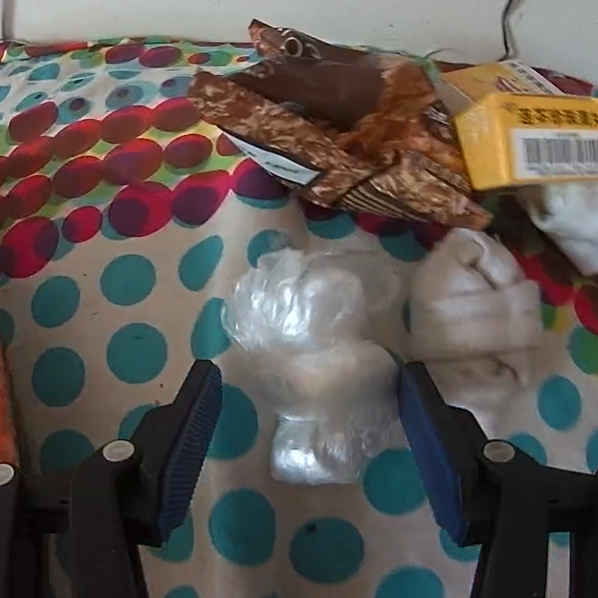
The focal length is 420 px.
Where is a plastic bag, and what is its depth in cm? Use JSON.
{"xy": [298, 314], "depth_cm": 11.9}
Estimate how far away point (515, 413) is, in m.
0.145
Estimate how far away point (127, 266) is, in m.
0.168
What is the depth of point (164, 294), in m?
0.162
